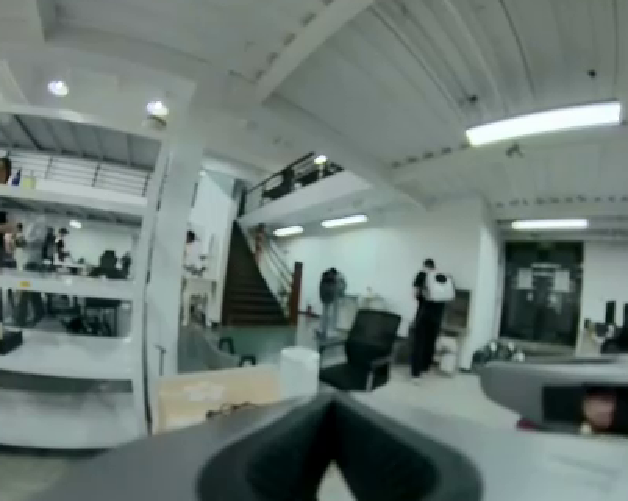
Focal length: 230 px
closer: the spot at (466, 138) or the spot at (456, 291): The spot at (466, 138)
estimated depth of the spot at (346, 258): 5.1 m
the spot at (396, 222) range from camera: 4.3 m
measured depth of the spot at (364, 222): 4.9 m
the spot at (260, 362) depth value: 2.3 m
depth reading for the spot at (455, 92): 1.6 m
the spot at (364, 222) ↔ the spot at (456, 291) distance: 2.4 m
